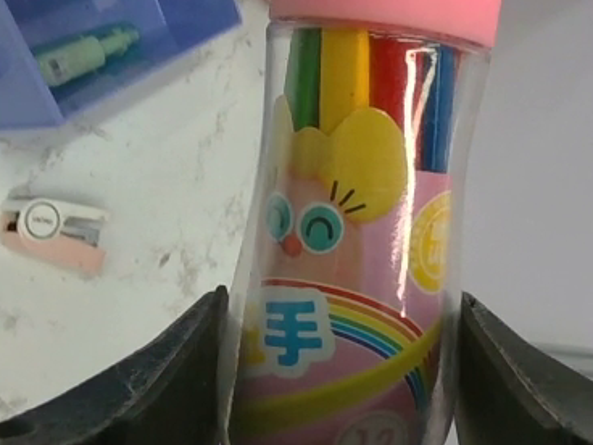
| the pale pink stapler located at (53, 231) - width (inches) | 1.4 |
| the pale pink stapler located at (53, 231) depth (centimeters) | 36.1 |
